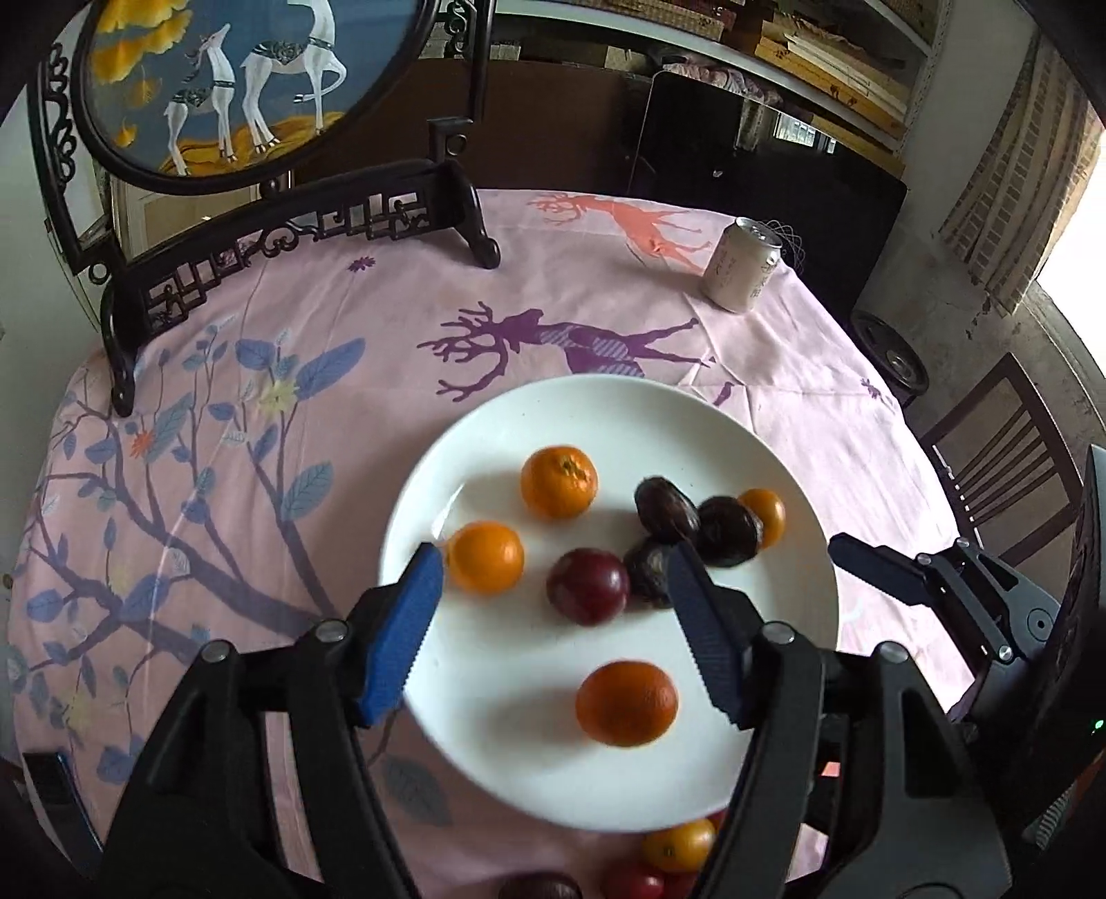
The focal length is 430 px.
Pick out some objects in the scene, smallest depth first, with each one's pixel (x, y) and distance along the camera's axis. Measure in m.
- white plate: [493, 683], 0.178 m
- dark brown date: [645, 563], 0.204 m
- dark brown date: [730, 534], 0.209 m
- dark brown date: [666, 512], 0.210 m
- silver can: [748, 251], 0.348 m
- black monitor: [834, 211], 0.952 m

